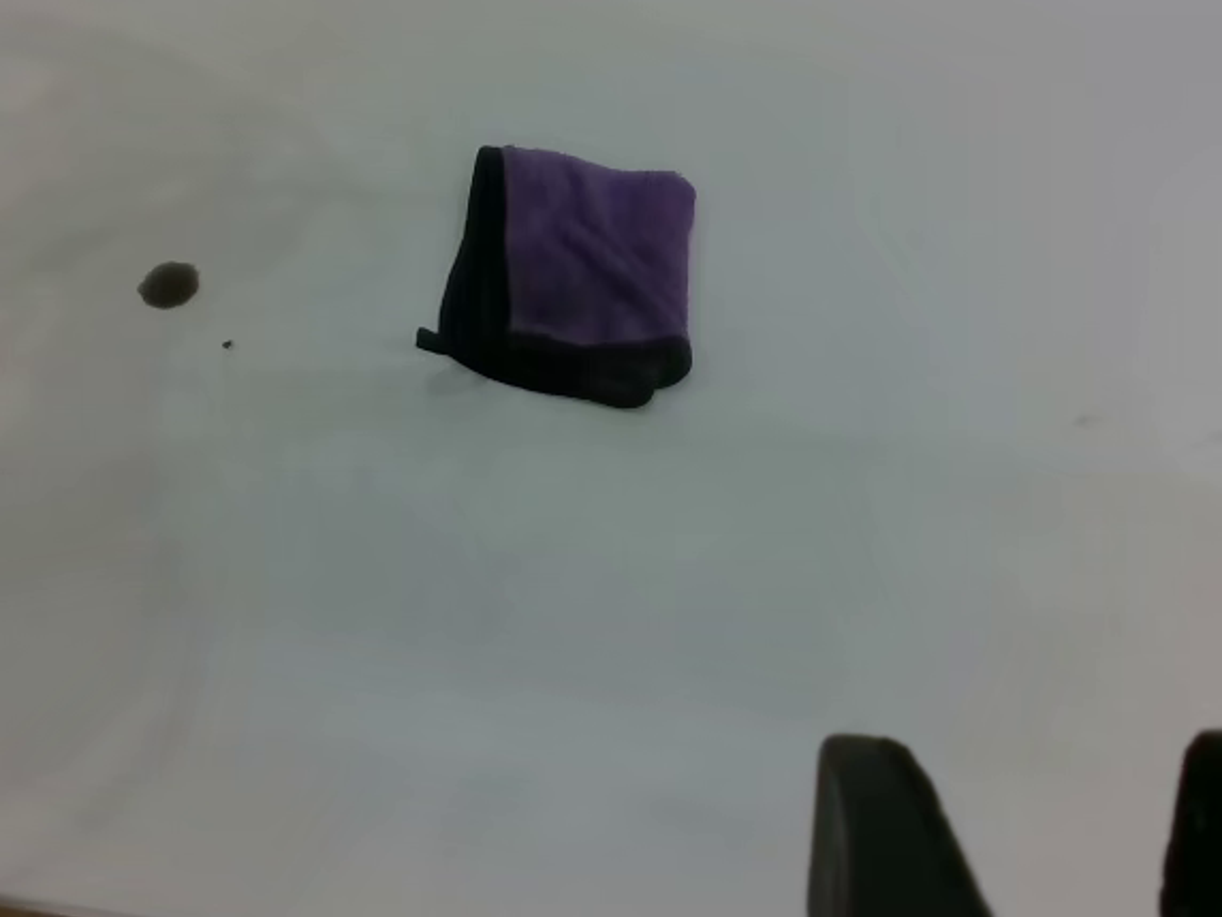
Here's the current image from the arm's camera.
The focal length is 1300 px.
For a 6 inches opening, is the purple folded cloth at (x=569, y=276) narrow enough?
yes

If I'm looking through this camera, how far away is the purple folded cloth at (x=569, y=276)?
23.0 inches

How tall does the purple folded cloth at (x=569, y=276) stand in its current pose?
0.9 inches

